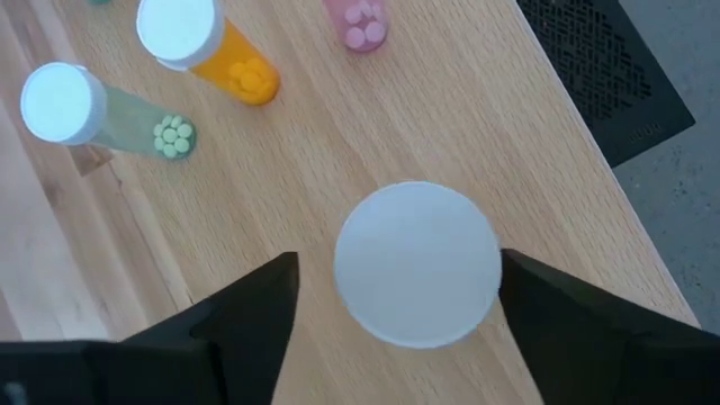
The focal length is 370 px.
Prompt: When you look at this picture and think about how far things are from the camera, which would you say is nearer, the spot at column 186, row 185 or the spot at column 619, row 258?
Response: Going with the spot at column 619, row 258.

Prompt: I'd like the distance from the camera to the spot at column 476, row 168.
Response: Close to 155 millimeters.

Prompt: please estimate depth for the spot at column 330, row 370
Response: Looks like 163 millimeters.

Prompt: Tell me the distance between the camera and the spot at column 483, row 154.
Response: The spot at column 483, row 154 sits about 154 millimeters away.

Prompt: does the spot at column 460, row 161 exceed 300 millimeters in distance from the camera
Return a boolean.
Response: False

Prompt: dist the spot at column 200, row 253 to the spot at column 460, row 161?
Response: My estimate is 127 millimeters.

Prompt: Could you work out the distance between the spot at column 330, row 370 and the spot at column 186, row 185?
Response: Somewhere around 110 millimeters.

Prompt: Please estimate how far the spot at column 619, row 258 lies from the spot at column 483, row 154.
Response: About 69 millimeters, straight-line.

